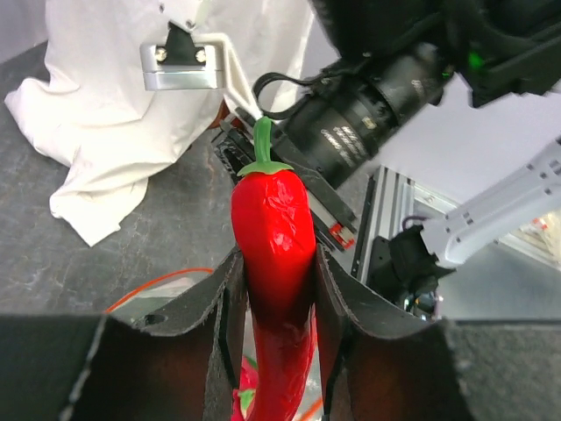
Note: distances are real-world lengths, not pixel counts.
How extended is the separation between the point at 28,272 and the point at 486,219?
1.853 ft

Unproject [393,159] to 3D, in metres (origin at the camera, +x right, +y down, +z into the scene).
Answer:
(0.242, -0.118, 0.771)

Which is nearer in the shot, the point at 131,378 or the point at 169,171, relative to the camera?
the point at 131,378

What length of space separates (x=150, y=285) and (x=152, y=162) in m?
0.176

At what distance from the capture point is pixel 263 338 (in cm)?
14.2

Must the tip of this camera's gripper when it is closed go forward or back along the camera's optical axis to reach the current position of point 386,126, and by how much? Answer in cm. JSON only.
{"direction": "forward", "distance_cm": 5.4}

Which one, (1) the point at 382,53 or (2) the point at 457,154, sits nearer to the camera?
(1) the point at 382,53

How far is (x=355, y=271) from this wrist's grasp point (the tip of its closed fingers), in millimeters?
472

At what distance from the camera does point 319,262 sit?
0.127 m

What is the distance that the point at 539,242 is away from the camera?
814 millimetres

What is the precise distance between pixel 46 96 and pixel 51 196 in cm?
18.0

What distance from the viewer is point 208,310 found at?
3.19 inches

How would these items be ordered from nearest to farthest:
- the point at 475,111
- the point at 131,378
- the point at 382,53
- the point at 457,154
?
the point at 131,378
the point at 382,53
the point at 475,111
the point at 457,154

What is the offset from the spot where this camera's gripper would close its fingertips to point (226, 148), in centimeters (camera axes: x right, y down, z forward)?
(-3.0, -5.3, 3.7)

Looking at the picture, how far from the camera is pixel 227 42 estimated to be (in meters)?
0.173

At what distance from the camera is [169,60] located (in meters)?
0.170

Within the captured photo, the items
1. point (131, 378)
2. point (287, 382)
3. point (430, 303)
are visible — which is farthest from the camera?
point (430, 303)

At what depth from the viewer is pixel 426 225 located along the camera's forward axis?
47.5cm

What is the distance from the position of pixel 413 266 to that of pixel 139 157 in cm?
41.8

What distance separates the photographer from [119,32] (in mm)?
458

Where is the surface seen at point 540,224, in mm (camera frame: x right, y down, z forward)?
(632, 30, 842)

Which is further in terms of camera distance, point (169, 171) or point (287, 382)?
point (169, 171)

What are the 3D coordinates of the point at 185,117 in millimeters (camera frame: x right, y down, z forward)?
(-141, -134, 483)

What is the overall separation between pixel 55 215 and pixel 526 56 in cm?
53.0

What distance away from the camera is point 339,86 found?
0.645 feet

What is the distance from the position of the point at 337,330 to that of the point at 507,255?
0.825 m

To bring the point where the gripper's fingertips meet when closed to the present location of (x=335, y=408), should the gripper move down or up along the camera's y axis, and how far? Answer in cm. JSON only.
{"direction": "down", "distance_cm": 4.0}
